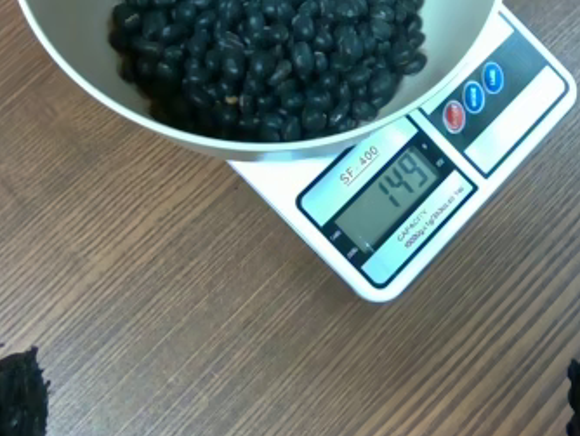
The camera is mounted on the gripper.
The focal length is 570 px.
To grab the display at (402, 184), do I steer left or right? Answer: Right.
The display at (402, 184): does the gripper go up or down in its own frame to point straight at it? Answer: Down.
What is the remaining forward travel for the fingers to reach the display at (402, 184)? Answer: Roughly 162mm.
